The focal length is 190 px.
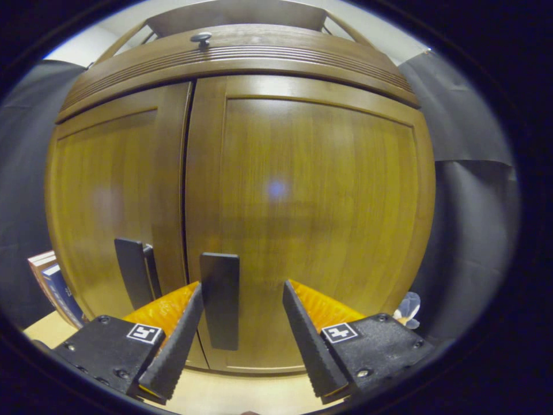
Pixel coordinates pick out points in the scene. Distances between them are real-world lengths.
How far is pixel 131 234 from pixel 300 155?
0.197 meters

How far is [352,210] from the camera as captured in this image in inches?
6.99

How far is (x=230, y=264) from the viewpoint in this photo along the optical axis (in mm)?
136

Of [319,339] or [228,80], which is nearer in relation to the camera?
[319,339]

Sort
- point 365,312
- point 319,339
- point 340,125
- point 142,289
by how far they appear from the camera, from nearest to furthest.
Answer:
point 319,339 → point 142,289 → point 340,125 → point 365,312

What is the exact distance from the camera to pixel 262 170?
16.1 centimetres

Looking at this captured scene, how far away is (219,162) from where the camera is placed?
0.511 ft

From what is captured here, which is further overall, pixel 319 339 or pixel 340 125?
pixel 340 125

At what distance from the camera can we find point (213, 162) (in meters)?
0.155

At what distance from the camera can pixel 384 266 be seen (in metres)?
0.194

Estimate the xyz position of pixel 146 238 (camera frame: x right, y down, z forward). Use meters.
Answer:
(-0.132, 0.037, 0.154)

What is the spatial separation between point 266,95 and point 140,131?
0.446 ft

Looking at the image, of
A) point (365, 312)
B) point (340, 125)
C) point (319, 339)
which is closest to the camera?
point (319, 339)

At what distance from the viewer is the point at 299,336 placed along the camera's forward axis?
88 mm

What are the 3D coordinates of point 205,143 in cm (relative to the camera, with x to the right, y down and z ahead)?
(-6.3, -6.8, 15.2)

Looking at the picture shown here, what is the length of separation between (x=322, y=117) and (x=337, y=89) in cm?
5.5

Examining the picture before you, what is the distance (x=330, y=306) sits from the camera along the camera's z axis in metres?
0.103

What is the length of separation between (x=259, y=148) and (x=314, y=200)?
73mm

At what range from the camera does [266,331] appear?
190 millimetres

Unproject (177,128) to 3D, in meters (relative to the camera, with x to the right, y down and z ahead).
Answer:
(-0.091, -0.088, 0.145)

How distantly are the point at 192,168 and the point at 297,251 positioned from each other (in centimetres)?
13.3

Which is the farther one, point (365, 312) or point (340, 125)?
point (365, 312)

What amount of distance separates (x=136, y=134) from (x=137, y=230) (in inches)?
4.63
